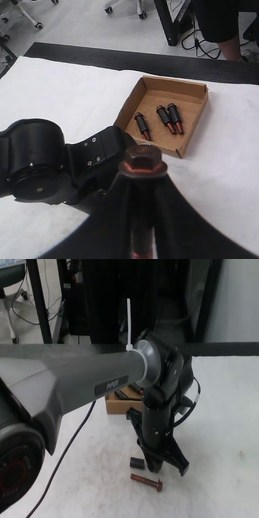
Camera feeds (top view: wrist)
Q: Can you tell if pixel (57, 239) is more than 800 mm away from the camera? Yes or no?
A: No.
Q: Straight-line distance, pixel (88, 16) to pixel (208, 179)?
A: 2091 mm.
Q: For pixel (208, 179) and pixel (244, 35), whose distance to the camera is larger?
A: Pixel (244, 35).
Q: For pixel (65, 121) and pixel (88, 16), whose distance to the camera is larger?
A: Pixel (88, 16).
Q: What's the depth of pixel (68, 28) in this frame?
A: 2225 mm.
